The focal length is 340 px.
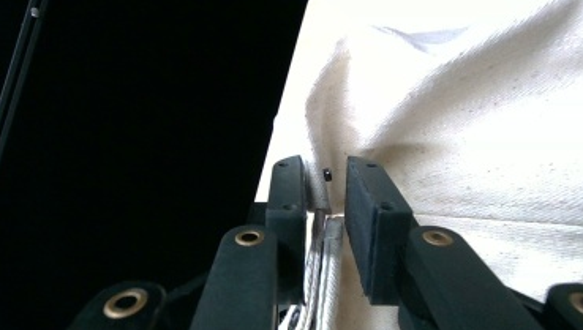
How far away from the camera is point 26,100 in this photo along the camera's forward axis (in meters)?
0.903

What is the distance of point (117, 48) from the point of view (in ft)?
3.375

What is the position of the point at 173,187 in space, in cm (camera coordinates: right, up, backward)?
(-40.2, -7.5, -117.0)

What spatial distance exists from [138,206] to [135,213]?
26 mm

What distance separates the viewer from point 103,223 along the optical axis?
1047 mm

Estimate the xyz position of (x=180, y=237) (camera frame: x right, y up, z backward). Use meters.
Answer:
(-0.386, -0.254, -1.205)

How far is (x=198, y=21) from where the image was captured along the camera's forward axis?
118.6 centimetres

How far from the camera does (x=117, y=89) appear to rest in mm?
1037

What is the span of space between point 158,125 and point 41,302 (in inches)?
23.75

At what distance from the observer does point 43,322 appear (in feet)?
3.219

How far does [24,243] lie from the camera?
931 mm

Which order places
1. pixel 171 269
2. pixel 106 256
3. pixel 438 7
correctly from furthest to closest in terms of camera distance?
pixel 171 269 > pixel 106 256 > pixel 438 7

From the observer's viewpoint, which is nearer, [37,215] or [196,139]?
[37,215]

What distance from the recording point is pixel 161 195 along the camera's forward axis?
115.0 cm

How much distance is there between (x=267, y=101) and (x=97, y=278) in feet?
2.796

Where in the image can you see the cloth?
(498, 116)

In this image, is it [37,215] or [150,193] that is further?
[150,193]

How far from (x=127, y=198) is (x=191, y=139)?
282mm
